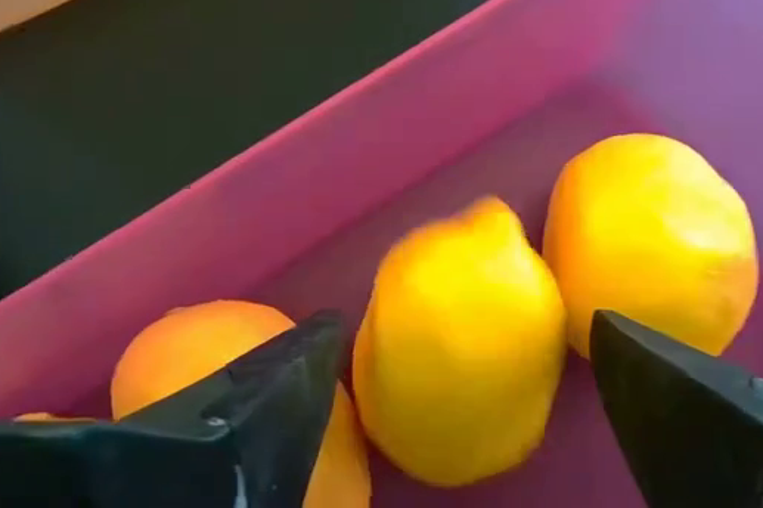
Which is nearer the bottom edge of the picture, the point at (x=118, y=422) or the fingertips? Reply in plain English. The point at (x=118, y=422) is nearer the bottom of the picture than the fingertips.
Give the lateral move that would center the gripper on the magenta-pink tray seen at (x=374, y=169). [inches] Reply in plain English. The left-right offset of the magenta-pink tray seen at (x=374, y=169) with respect to the end effector is 0.8 in left.
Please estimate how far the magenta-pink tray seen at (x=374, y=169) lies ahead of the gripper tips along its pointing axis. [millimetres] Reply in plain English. Moving straight along its axis, the tool tip reaches the level of the magenta-pink tray seen at (x=374, y=169) after 44 mm.
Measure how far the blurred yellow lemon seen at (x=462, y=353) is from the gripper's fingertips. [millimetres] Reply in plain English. Right now, the blurred yellow lemon seen at (x=462, y=353) is 7 mm from the gripper tips.
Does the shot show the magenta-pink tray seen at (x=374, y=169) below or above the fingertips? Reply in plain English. In the shot, the magenta-pink tray seen at (x=374, y=169) is above the fingertips.
